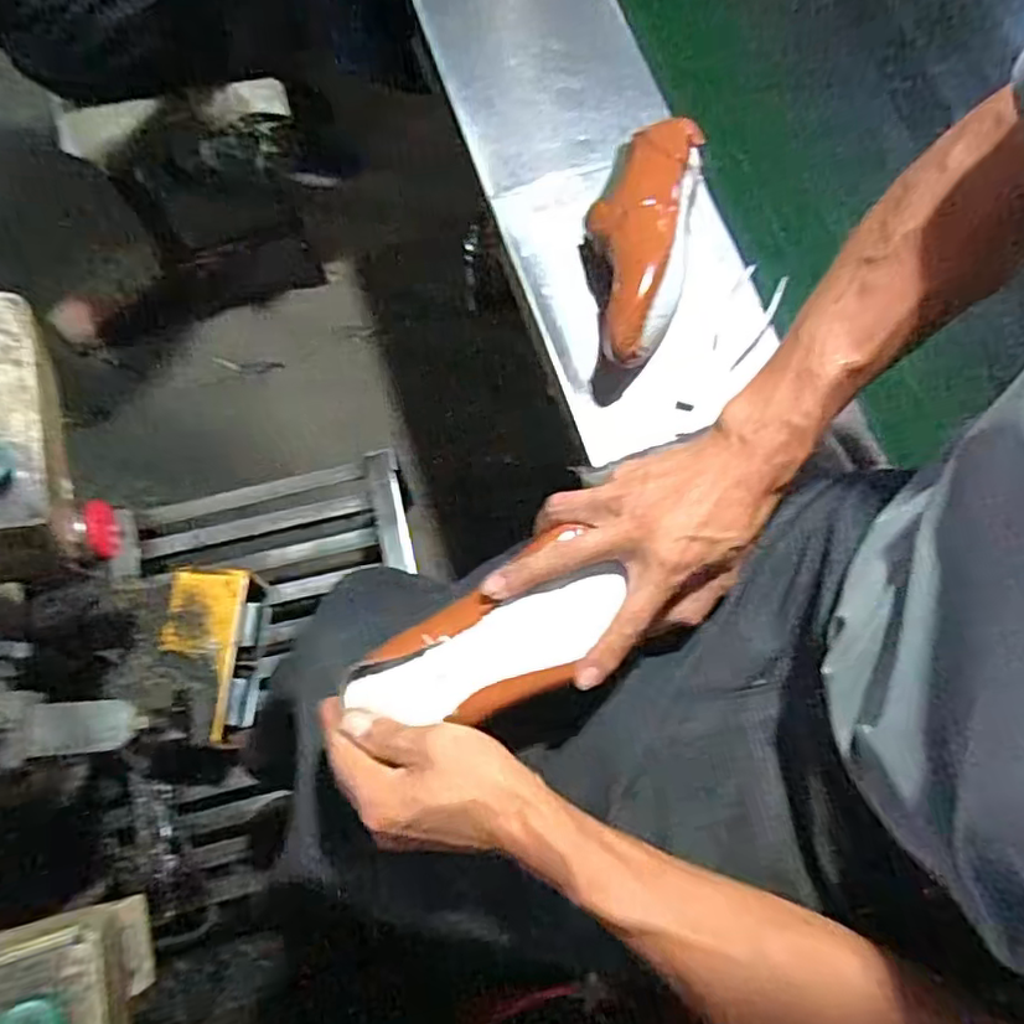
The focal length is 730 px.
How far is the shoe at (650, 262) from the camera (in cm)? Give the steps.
Opposite edges: (654, 122), (608, 405)
Real size parallel to the image plane ~ 27.6 cm
Size in pixels = sqrt((654 - 608)**2 + (405 - 122)**2) = 287 px
Depth = focal length * real size / size in pixels = 730 * 27.6 / 287 = 70.2 cm
